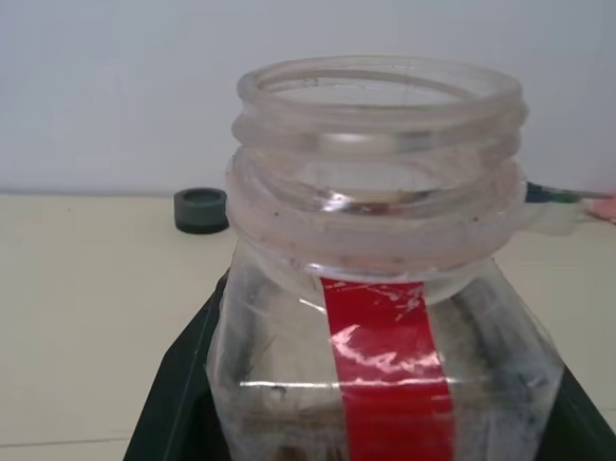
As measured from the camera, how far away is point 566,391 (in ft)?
0.223

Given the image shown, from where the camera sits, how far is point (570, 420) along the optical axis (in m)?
0.064

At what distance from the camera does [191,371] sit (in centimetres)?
6.5

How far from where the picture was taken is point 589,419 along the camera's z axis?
0.063 meters

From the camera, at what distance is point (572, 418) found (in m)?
0.064

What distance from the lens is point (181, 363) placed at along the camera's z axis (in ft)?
0.221

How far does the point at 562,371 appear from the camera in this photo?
70mm
